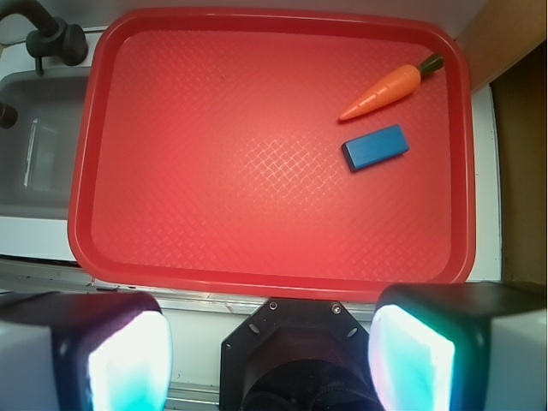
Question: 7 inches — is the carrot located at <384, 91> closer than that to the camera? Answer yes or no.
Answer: No.

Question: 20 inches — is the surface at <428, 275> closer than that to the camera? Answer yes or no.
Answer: Yes.

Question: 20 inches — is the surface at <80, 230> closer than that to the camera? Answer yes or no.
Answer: Yes.

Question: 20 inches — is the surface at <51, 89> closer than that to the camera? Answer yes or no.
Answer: Yes.

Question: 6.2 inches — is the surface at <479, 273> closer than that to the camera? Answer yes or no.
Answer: No.

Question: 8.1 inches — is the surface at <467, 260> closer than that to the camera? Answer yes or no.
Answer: No.

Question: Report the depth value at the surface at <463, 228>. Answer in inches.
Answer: About 10.9 inches.

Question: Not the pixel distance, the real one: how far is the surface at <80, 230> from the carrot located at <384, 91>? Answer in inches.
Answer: 13.6 inches or so.

